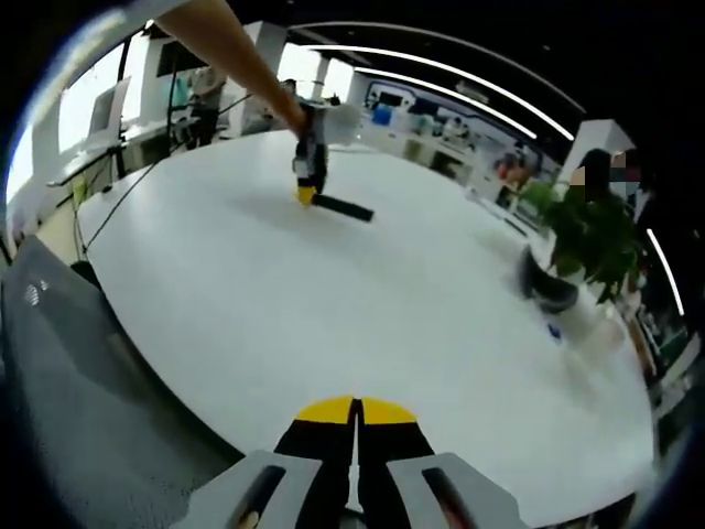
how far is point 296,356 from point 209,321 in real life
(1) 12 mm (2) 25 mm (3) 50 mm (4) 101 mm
4
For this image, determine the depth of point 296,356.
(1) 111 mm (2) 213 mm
2
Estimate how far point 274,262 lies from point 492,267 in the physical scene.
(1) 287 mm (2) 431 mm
2
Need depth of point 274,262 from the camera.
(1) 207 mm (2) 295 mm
2
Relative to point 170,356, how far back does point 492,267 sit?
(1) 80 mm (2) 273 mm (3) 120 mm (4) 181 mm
2
